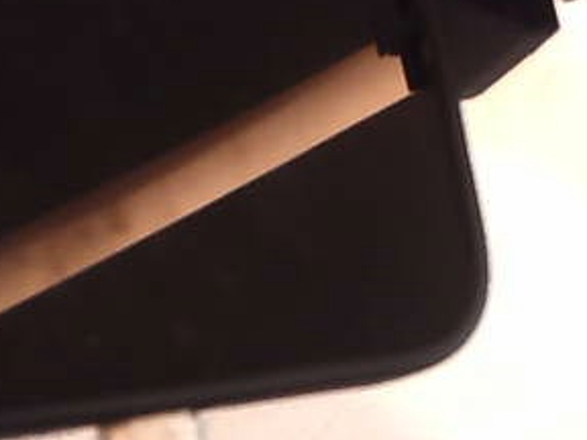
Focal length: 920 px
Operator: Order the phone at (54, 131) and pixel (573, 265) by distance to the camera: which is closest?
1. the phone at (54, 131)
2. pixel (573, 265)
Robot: 1
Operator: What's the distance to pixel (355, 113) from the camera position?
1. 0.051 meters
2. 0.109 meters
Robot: 2
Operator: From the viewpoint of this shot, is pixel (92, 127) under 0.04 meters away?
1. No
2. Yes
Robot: 1
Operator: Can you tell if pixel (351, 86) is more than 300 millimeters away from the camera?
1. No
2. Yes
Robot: 1
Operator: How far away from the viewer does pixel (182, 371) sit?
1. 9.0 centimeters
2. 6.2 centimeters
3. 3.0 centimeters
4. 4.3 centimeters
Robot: 1
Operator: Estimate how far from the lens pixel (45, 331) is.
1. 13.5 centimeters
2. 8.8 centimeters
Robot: 2
